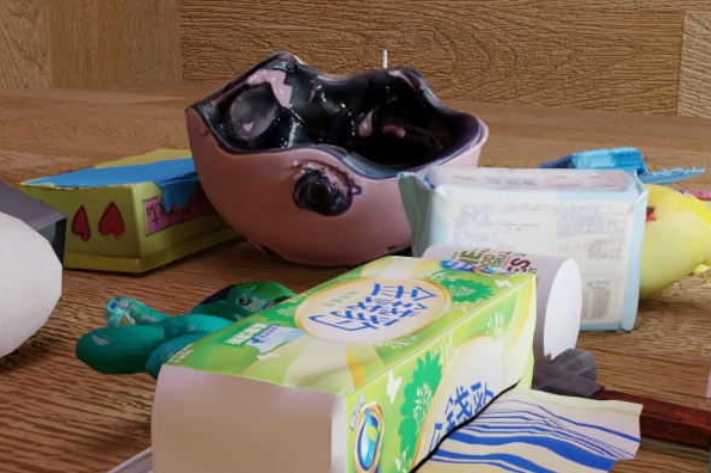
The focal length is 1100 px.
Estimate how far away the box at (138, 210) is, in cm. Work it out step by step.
Opposite edges: (17, 185), (234, 236)
Real span ≈ 20.2 cm
Span in pixels = √((234 − 17)² + (236 − 185)²) = 223 px
Depth = focal length × real span ÷ span in pixels = 1100 × 20.2 ÷ 223 = 99.6 cm
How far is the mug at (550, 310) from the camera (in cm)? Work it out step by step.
Opposite edges: (438, 244), (558, 355)
Real span ≈ 10.4 cm
Span in pixels = √((558 − 438)² + (355 − 244)²) = 163 px
Depth = focal length × real span ÷ span in pixels = 1100 × 10.4 ÷ 163 = 70.2 cm
